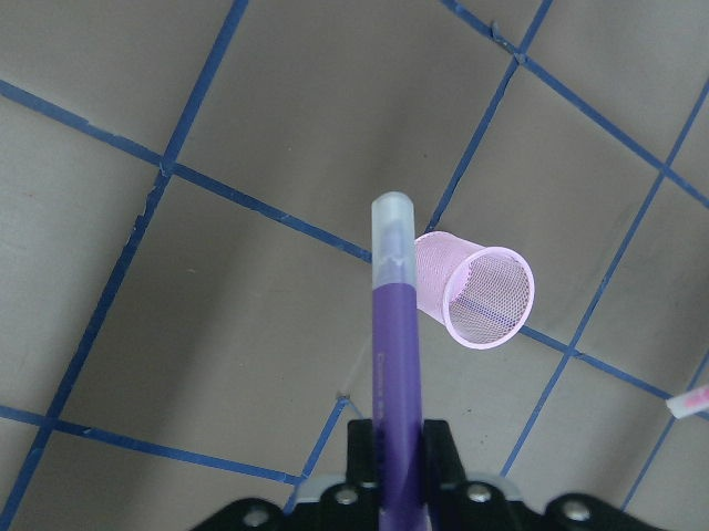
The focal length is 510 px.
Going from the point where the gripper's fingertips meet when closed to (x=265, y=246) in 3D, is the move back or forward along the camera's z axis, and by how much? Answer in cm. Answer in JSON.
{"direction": "forward", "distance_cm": 29.7}

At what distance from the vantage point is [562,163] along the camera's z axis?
0.55m

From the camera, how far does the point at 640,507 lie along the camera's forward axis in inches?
28.99

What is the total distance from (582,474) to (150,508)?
531 mm

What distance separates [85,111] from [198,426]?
0.29 m

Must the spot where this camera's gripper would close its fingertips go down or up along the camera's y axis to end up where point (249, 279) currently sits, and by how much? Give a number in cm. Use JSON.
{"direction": "up", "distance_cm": 4.5}

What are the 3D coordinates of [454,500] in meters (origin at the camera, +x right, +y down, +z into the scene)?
(0.020, 0.051, 0.110)

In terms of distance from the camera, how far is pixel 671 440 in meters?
0.72

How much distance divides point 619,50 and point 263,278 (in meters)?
0.44

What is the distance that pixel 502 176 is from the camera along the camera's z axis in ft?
1.72

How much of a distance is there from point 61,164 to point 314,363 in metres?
0.28

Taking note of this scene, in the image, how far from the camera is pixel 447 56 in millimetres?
475

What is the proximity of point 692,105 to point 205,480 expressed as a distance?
0.67 m

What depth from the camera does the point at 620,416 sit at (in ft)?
2.21

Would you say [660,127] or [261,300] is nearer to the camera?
[261,300]

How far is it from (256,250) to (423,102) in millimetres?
207

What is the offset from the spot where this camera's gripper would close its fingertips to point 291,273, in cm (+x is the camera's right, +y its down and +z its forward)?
(-7.4, -5.0, 31.2)

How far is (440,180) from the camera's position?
19.75 inches

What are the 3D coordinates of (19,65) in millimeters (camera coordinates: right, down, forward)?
(-244, -143, 366)

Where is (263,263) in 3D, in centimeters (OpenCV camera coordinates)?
(-8.7, -0.1, 46.1)

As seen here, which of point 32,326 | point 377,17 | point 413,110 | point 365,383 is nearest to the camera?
point 32,326

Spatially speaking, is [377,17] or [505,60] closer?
[377,17]

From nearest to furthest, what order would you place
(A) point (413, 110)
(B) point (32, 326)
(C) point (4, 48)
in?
1. (C) point (4, 48)
2. (B) point (32, 326)
3. (A) point (413, 110)

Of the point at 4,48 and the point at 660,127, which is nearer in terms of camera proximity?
the point at 4,48

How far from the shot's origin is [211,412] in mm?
477

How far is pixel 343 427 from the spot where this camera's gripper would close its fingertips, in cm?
38.7

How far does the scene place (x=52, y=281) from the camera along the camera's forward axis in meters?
0.41
